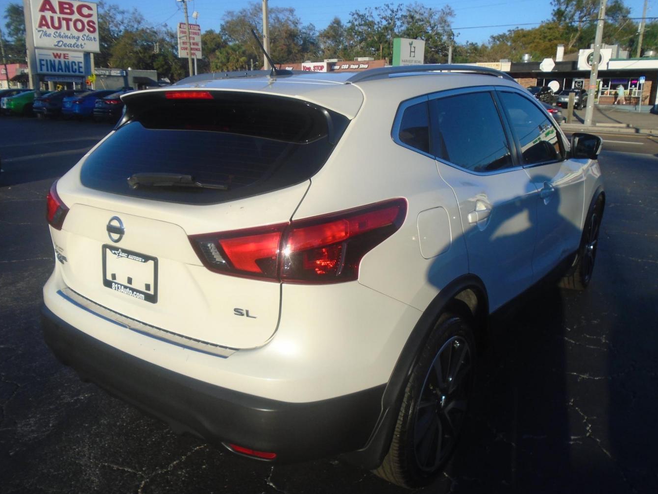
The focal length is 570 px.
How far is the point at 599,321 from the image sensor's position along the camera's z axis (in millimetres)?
4374

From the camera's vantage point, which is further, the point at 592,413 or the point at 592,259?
the point at 592,259

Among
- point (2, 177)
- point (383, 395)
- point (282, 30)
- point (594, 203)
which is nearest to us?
point (383, 395)

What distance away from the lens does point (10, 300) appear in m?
4.60

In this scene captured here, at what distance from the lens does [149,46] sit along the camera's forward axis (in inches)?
2962

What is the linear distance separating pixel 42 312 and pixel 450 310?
6.25 feet

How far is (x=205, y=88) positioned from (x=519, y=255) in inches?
76.4

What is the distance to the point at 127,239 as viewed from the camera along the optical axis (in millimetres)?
2273

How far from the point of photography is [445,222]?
243 centimetres

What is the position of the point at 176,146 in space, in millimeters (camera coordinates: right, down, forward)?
(-673, -445, 2499)

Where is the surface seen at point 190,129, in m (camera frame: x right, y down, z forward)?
(-0.62, -0.53, 2.54)

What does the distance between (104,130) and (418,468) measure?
2349 cm

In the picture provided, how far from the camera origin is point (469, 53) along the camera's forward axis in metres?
74.7

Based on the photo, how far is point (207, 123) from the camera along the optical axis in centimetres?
250

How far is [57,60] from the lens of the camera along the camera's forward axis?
3455cm

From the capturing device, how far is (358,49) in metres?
70.1

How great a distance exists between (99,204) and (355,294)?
46.5 inches

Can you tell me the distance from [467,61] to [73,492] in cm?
7440

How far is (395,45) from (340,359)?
24912mm

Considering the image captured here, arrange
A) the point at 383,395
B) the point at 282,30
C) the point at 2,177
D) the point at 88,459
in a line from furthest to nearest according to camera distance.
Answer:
the point at 282,30, the point at 2,177, the point at 88,459, the point at 383,395

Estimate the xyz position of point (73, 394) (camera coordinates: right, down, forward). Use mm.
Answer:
(-1480, 853, 3295)

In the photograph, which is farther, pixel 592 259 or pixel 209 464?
pixel 592 259
